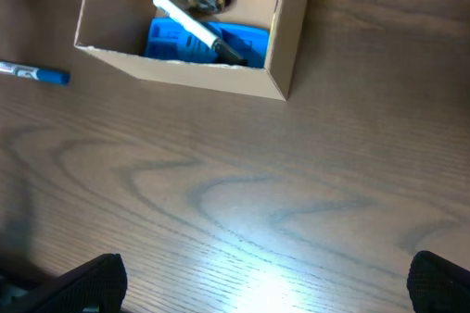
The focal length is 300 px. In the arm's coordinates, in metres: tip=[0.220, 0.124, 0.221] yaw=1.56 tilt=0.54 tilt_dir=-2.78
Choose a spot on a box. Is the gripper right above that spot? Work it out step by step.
Box: at (115, 19)
Spot straight below the gripper: (311, 213)
Offset right in the image ≈ -0.201 m
Offset up in the image ≈ 0.204 m
Image right, in the arm's axes = (cos(yaw), sin(yaw)) = (cos(1.56), sin(1.56)) = (0.011, 1.000)
Image up, in the arm's axes = (-sin(yaw), cos(yaw)) = (-1.000, 0.011)
Move = offset right × image right + offset up × image up = -0.201 × (0.011, 1.000) + 0.204 × (-1.000, 0.011) = (-0.206, -0.199) m
New position = tip + move = (0.220, 0.124) + (-0.206, -0.199) = (0.014, -0.075) m
Distance to move = √((-0.206)² + (-0.199)²) = 0.286 m
Lined up (within 0.02 m)? 0.286 ≥ 0.02, so no
